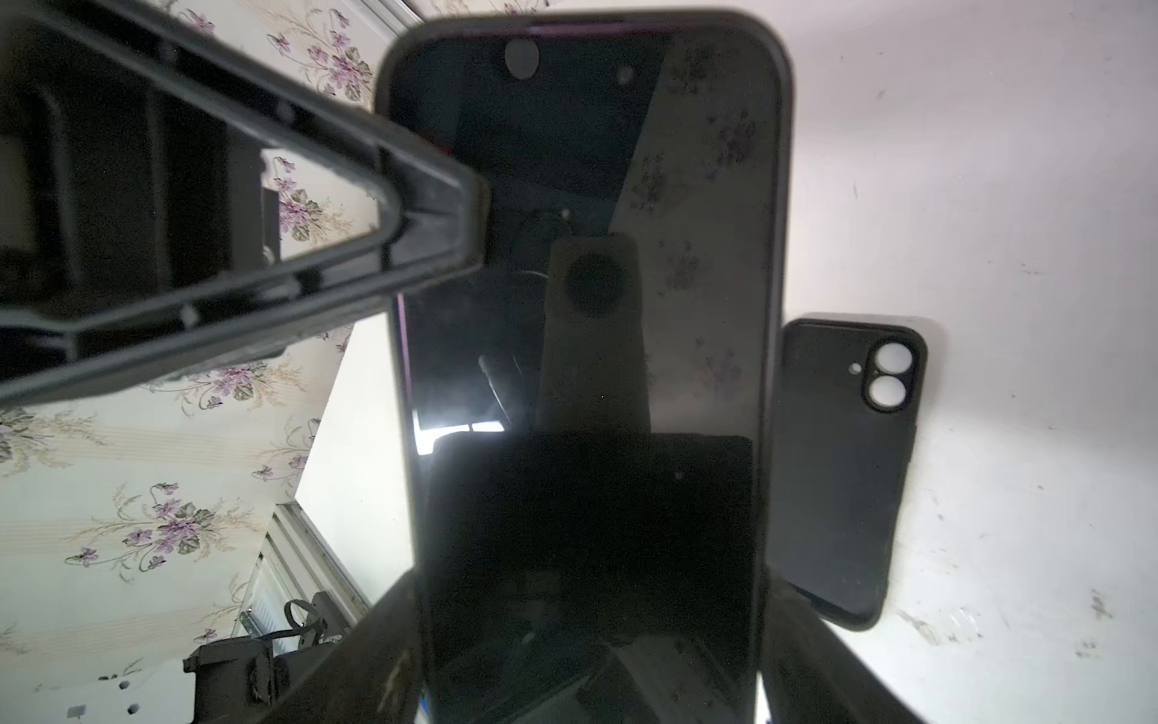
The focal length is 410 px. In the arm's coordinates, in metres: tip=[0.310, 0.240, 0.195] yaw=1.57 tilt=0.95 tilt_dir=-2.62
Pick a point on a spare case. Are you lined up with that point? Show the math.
Spare case: at (845, 470)
Spot straight below the gripper: (766, 539)
Error right in the picture ≈ 0.047 m
Error up in the picture ≈ 0.035 m
Picture right, in the arm's axes = (cos(yaw), sin(yaw)) = (cos(1.57), sin(1.57)) = (0.001, 1.000)
Picture up, in the arm's axes = (-sin(yaw), cos(yaw)) = (-1.000, 0.001)
Move = error right × picture right + error up × picture up = 0.047 × (0.001, 1.000) + 0.035 × (-1.000, 0.001) = (-0.035, 0.047) m
Goal = tip + move = (0.310, 0.240) + (-0.035, 0.047) = (0.275, 0.287) m
Distance to move = √((-0.035)² + 0.047²) = 0.059 m
Lined up (within 0.02 m)? 0.059 ≥ 0.02, so no
